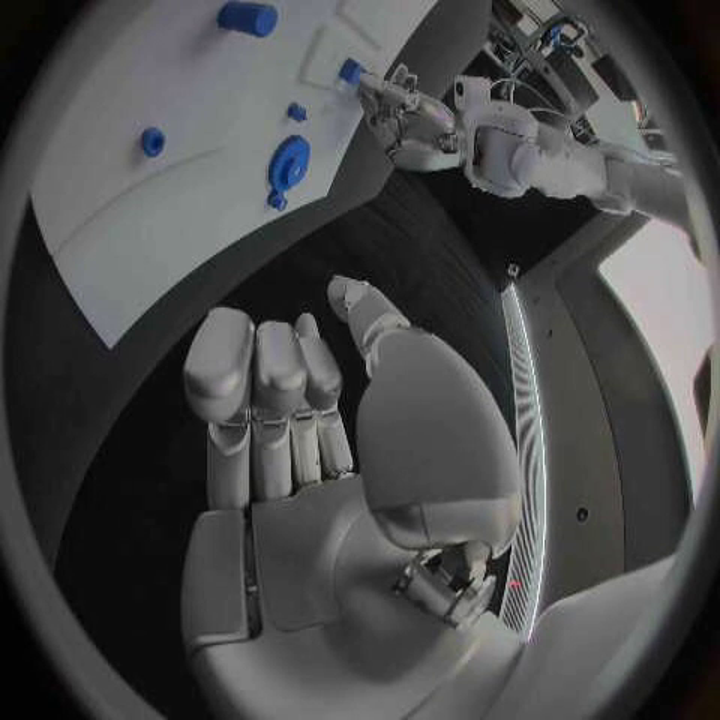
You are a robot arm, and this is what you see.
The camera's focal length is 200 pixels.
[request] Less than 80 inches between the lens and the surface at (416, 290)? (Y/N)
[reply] Y.
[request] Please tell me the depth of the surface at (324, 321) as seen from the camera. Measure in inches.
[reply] I'd estimate 31.5 inches.
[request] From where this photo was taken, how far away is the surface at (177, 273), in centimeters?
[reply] Depth: 15.2 centimeters.
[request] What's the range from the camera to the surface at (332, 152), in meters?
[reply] Roughly 0.249 meters from the viewpoint.
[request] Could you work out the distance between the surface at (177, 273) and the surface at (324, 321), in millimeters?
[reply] roughly 652 millimeters
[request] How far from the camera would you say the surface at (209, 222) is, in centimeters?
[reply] Around 15.4 centimeters.
